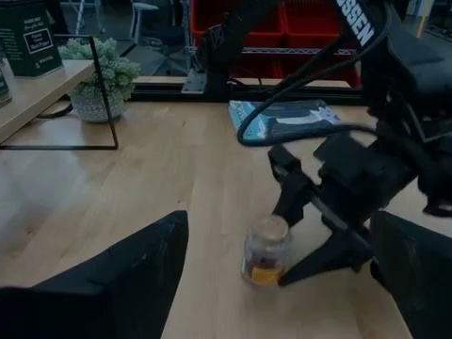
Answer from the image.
I'm curious how wide the small cork-topped spice jar at (267, 236) is. Report lengths in cm.
3.5
How long is the small cork-topped spice jar at (267, 236), measured along its longest visible side? Report lengths in cm.
6.0
